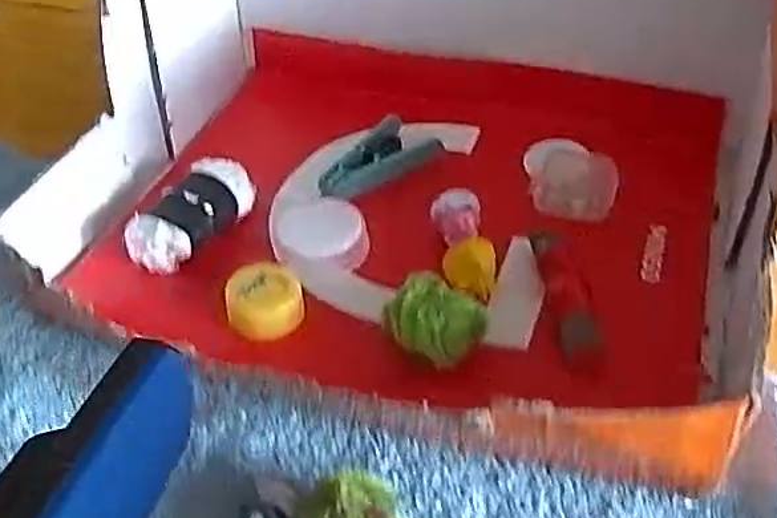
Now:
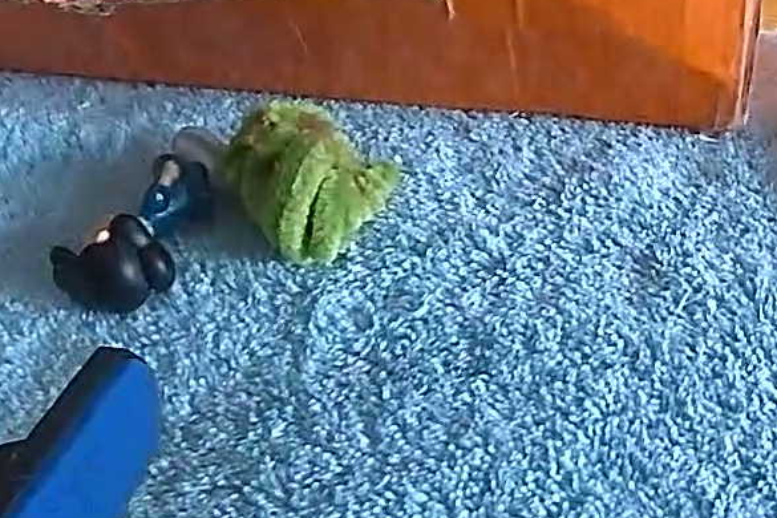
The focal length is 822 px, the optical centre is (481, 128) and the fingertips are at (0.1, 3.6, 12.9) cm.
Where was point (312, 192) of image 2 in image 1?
out of view
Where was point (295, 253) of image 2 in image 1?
out of view
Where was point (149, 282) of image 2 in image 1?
out of view
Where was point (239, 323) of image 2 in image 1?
out of view
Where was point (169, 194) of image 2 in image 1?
out of view
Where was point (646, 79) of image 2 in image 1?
[646, 462]
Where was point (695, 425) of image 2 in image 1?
out of view
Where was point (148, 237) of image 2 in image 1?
out of view
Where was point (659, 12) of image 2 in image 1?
[660, 438]
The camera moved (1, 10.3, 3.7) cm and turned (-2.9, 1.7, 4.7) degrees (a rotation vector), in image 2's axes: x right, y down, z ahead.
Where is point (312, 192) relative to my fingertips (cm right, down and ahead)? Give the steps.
In image 1: out of view, so can't triangulate
Depth by eye ≈ 17.5 cm
Right of the camera = (x - centre x) * depth / focal length = (312 - 481) * 17.5 / 822 = -3.6 cm
Down from the camera = (y - centre y) * depth / focal length = (192 - 128) * 17.5 / 822 = 1.4 cm
Offset = (right, down, depth) - fingertips = (-3.6, 1.4, 17.5) - (0.1, 3.6, 12.9) = (-3.7, -2.2, 4.6) cm
Would the fingertips close on that exact spot? no
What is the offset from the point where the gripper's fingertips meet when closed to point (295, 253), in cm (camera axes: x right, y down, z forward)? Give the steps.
In image 1: out of view, so can't triangulate
Depth by eye ≈ 17.6 cm
Right of the camera = (x - centre x) * depth / focal length = (295 - 481) * 17.6 / 822 = -4.0 cm
Down from the camera = (y - centre y) * depth / focal length = (253 - 128) * 17.6 / 822 = 2.7 cm
Offset = (right, down, depth) - fingertips = (-4.0, 2.7, 17.6) - (0.1, 3.6, 12.9) = (-4.1, -0.9, 4.7) cm
Would the fingertips close on that exact spot? no
